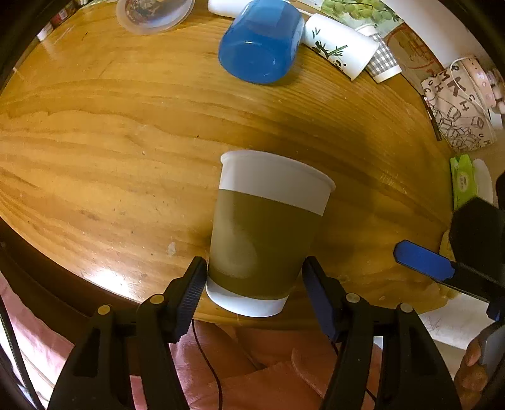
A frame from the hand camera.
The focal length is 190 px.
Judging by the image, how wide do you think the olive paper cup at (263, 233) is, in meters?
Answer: It's about 0.052 m across.
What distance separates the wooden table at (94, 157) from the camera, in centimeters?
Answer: 11.9 cm from the camera.
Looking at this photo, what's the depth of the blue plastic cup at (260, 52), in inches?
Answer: 4.5 in, roughly.
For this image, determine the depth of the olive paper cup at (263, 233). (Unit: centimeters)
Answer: It's roughly 8.7 cm from the lens.
